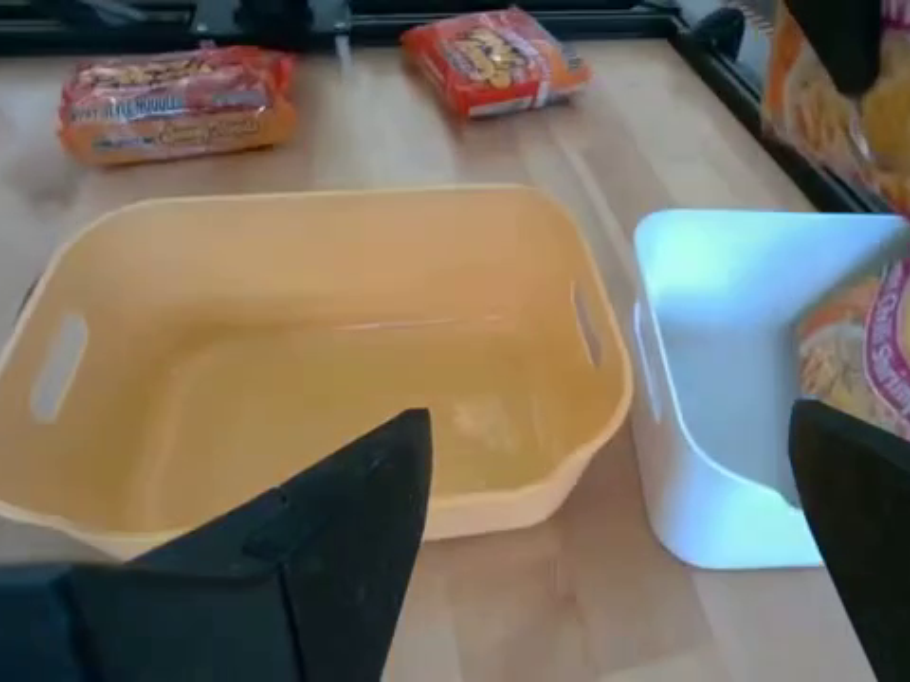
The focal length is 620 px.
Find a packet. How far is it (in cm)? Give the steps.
Location: (497, 65)
Edge pixels: (424, 74), (570, 50)
Apparent size = √((570 − 424)² + (74 − 50)²) = 148 px
True size ≈ 11.7 cm
Depth = focal length × true size / apparent size = 620 × 11.7 / 148 = 49.0 cm
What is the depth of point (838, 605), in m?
0.246
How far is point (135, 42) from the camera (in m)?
0.498
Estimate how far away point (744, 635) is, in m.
0.236
